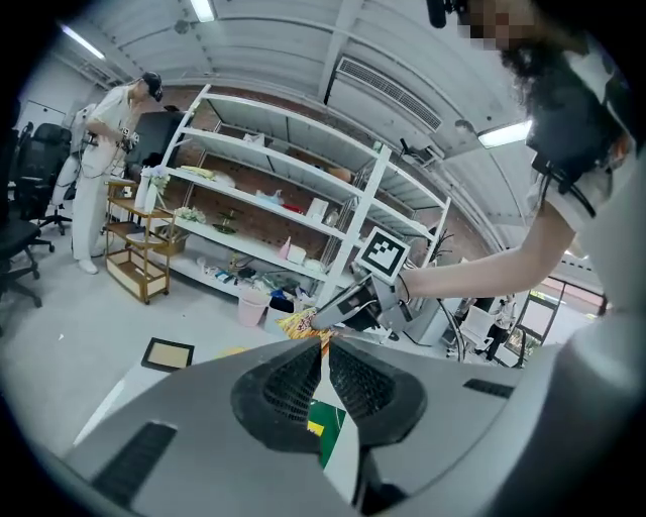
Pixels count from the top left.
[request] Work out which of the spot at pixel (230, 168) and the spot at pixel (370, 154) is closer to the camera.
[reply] spot at pixel (370, 154)
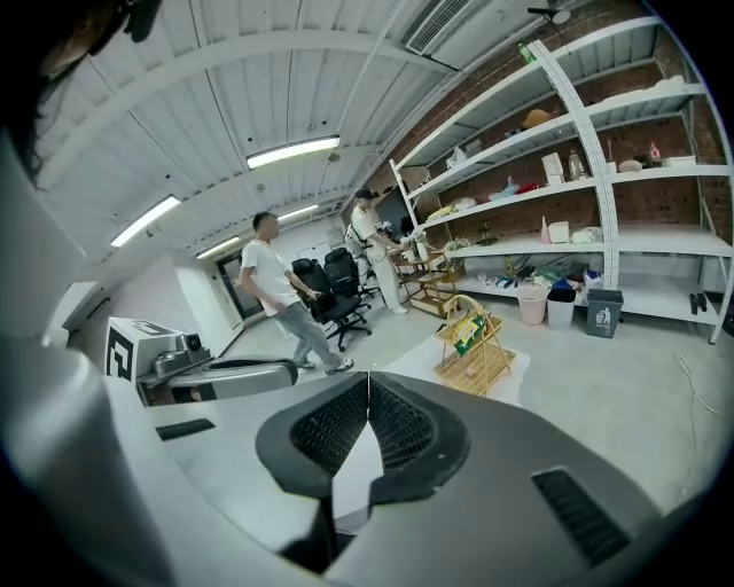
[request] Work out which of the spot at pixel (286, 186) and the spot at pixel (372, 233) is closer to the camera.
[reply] spot at pixel (372, 233)
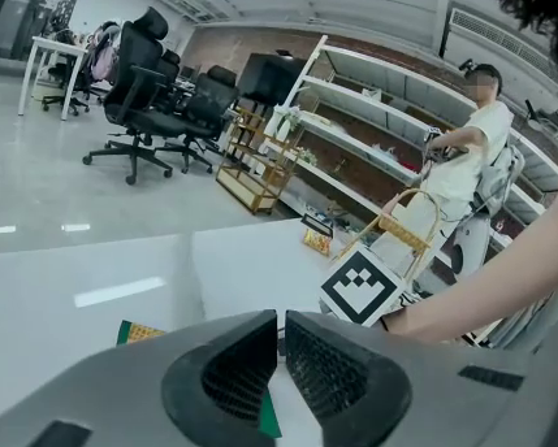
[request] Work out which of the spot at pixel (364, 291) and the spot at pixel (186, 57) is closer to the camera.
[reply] spot at pixel (364, 291)
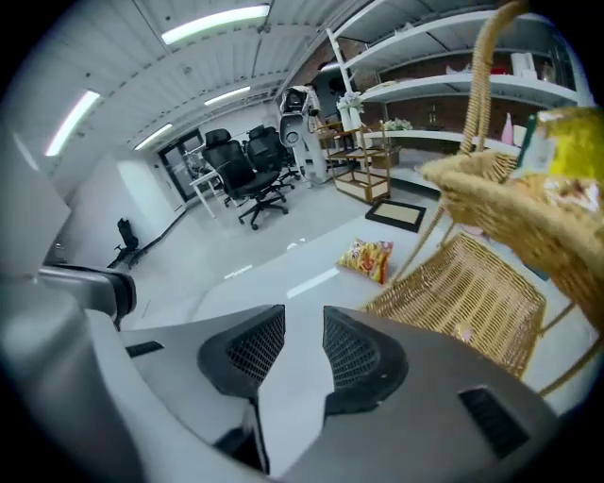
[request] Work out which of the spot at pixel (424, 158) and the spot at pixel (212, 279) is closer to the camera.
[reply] spot at pixel (212, 279)
